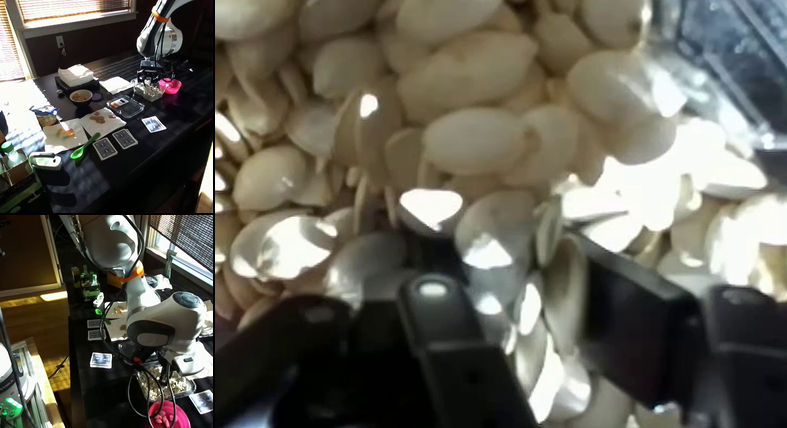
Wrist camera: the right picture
Work out how far pixel (715, 263) is from the seeds located at (456, 74).
[a] 0.007 m [b] 0.033 m [c] 0.015 m [d] 0.071 m
=> d
i need the depth for the seeds located at (456, 74)
[a] 0.226 m [b] 0.378 m [c] 0.135 m
=> c
How far away from the viewer does pixel (507, 274) sit?
[a] 0.149 m [b] 0.649 m [c] 0.310 m
=> a
So how much further back is pixel (658, 163) than pixel (321, 417), then?
[a] 0.062 m [b] 0.033 m
=> b
From this vantage point, how far off is pixel (715, 263)?
[a] 0.172 m [b] 0.107 m
=> a
depth from camera for pixel (370, 37)
[a] 0.071 m [b] 0.143 m [c] 0.035 m
=> b
